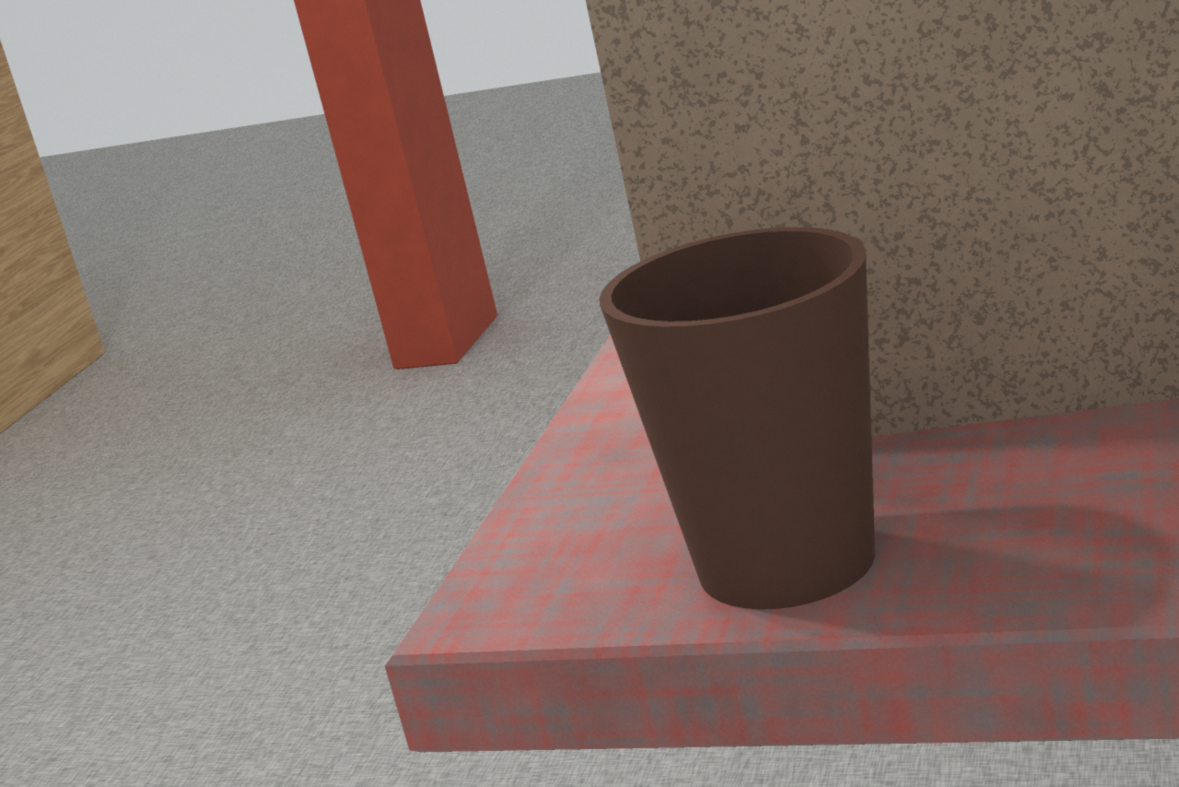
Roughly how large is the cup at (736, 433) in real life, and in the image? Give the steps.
Actual size ≈ 9.6 cm
Edges: (731, 233), (742, 607)
Size in pixels = √((742 - 731)² + (607 - 233)²) = 374 px
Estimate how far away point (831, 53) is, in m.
0.477
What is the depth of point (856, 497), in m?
0.433
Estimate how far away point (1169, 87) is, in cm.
46.7
